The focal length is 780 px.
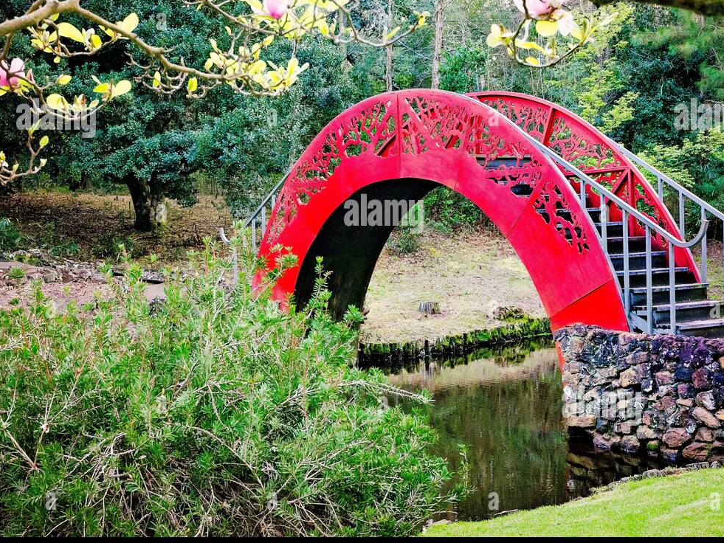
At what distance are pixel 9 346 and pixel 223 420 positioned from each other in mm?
1062

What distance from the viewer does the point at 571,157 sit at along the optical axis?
859 cm

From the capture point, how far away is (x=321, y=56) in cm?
1627

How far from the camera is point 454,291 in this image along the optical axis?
52.2 feet

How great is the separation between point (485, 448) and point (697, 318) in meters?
2.36

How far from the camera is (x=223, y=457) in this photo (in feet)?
11.4

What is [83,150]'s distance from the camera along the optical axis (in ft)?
44.3

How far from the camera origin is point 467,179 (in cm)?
842

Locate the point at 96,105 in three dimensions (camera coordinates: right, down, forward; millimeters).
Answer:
(-1083, -677, 3195)

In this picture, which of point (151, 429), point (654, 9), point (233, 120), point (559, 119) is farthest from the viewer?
point (654, 9)

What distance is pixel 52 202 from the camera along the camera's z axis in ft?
56.5

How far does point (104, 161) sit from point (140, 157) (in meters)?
0.65

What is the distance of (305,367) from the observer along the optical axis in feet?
12.6

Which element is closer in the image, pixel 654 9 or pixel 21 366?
pixel 21 366

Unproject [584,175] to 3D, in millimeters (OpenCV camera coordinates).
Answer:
(2062, -884, 7137)

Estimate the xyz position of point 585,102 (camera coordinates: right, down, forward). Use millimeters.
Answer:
(5130, -3884, 17648)

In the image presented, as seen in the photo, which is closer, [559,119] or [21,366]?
[21,366]

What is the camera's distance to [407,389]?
982cm

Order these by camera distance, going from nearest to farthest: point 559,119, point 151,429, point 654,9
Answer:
point 151,429 → point 559,119 → point 654,9

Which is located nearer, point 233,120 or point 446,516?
point 446,516

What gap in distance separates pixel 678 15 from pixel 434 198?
721 centimetres

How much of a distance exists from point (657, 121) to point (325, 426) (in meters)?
17.5

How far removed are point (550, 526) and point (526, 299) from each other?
462 inches
